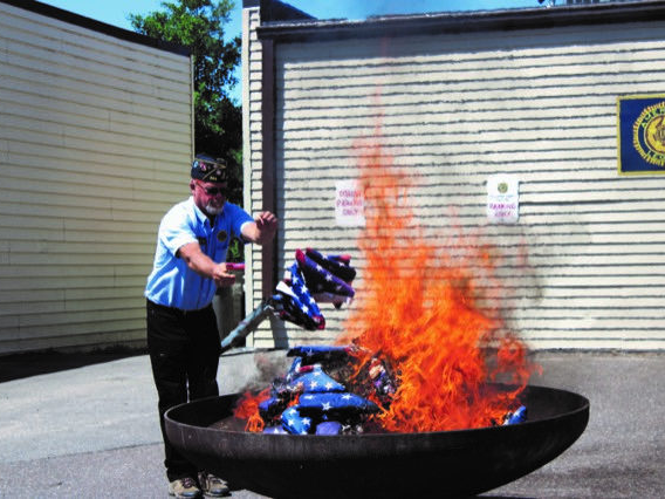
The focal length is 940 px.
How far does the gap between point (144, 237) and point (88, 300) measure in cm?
173

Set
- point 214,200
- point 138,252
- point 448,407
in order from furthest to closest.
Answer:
point 138,252 > point 214,200 > point 448,407

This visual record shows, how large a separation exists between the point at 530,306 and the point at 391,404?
353 inches

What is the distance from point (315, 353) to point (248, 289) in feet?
30.3

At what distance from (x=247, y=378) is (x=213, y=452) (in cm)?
748

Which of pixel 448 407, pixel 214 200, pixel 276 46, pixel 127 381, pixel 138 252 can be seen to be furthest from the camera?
pixel 138 252

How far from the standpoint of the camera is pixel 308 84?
520 inches

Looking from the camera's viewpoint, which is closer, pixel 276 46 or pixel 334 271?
pixel 334 271

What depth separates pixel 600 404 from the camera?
856 cm

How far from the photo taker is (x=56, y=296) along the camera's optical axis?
14.5 metres

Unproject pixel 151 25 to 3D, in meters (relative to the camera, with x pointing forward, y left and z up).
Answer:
(38.22, 7.32, 9.08)

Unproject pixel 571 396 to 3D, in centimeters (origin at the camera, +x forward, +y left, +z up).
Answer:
(411, -105, -64)

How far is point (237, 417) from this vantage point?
4.48 meters

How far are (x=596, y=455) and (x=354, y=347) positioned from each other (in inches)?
117

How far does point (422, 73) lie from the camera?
12872mm

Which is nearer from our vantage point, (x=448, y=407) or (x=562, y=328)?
(x=448, y=407)

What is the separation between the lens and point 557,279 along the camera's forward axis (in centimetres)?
1248

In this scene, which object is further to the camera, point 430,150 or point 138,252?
point 138,252

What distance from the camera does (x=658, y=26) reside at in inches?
483

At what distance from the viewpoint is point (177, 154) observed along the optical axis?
17.1 m

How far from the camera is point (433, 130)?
1282 centimetres

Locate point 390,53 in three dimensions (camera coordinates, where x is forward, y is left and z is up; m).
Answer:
(13.43, -0.83, 2.80)

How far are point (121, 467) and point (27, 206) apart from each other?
27.3ft
